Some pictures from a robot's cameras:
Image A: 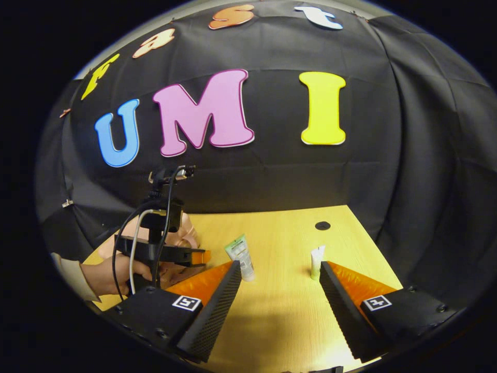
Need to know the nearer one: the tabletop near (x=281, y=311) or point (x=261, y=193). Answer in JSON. {"value": "tabletop near (x=281, y=311)"}
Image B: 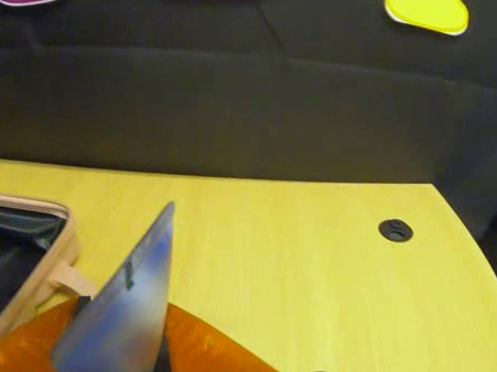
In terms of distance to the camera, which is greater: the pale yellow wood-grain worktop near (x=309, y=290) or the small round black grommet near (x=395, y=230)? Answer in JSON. {"value": "small round black grommet"}
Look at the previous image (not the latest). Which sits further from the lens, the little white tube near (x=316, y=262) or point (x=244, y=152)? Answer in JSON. {"value": "point (x=244, y=152)"}
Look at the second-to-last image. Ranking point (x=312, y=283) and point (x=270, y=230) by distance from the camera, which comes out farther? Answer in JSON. {"value": "point (x=270, y=230)"}
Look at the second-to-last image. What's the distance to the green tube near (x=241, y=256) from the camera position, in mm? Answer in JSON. {"value_mm": 329}
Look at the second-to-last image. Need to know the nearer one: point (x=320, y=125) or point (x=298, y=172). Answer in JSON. {"value": "point (x=320, y=125)"}
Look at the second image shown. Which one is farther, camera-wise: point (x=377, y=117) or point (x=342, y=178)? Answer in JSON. {"value": "point (x=342, y=178)"}
